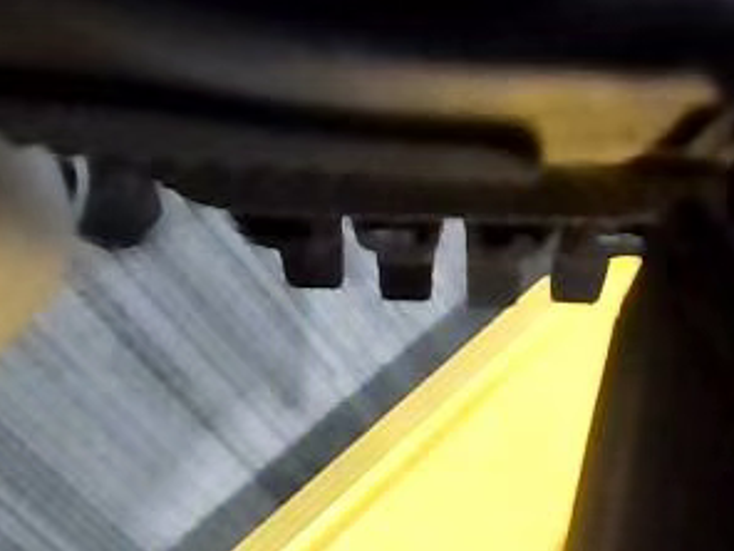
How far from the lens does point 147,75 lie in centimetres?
5.6

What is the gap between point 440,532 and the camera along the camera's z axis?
554 millimetres

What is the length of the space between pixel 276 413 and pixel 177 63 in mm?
662

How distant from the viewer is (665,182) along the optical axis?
0.067 m

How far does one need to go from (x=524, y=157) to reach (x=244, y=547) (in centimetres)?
51.9

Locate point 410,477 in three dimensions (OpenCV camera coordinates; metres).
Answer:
(0.032, 0.151, 0.538)

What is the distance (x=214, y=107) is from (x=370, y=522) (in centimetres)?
51.2

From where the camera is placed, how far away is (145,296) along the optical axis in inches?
25.41

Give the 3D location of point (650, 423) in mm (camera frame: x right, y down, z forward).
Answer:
(25, 13, 62)

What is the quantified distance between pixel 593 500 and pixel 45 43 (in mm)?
61

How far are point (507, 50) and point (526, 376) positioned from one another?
52.7 centimetres

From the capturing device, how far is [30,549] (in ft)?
2.106

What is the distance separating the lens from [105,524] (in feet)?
2.162

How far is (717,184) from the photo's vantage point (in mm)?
63

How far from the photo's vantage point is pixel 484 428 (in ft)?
1.809

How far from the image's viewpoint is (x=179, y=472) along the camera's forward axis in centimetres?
67.6

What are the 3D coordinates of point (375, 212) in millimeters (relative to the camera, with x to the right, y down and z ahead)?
(1, -7, 85)

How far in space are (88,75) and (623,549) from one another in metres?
0.058
